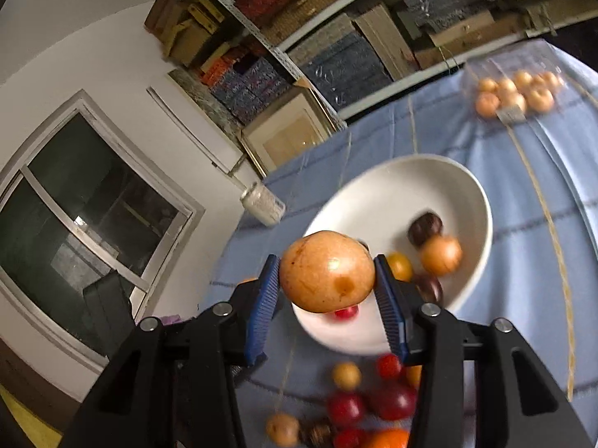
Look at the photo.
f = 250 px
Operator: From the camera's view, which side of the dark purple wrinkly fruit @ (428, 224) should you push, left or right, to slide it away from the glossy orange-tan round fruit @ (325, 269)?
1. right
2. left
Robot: 2. left
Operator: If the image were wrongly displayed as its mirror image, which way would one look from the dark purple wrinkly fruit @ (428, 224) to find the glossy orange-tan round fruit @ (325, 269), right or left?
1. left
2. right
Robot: 2. right
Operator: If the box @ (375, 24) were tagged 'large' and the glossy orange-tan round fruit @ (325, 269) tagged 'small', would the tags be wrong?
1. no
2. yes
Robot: 1. no
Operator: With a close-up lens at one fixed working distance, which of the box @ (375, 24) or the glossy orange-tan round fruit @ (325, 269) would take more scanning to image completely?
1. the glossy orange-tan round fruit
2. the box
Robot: 2. the box
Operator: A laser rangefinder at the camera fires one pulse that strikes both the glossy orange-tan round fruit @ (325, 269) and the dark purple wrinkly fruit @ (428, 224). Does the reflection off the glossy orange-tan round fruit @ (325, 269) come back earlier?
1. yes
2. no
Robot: 1. yes
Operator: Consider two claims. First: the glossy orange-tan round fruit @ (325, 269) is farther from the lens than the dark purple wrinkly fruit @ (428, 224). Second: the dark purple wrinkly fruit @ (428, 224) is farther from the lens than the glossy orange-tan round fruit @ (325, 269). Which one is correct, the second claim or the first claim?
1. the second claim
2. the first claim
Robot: 1. the second claim
